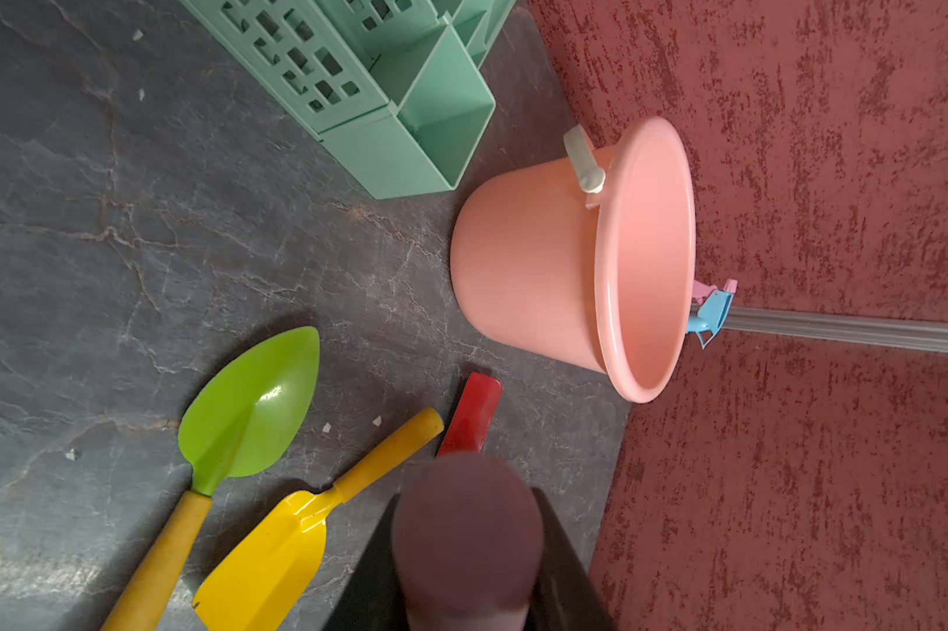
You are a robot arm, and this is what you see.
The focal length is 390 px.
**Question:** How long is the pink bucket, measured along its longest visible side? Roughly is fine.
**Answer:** about 25cm

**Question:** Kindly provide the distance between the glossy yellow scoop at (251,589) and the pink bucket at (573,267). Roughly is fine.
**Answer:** about 30cm

